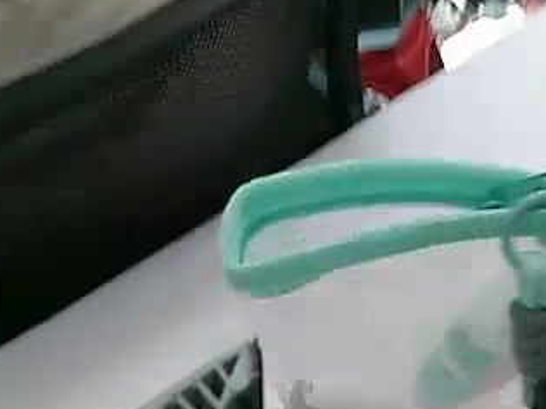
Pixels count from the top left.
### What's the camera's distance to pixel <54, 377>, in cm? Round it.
About 55 centimeters.

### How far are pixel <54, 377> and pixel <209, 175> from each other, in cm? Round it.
About 19 centimeters.

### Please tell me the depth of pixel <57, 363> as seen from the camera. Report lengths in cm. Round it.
About 56 centimeters.

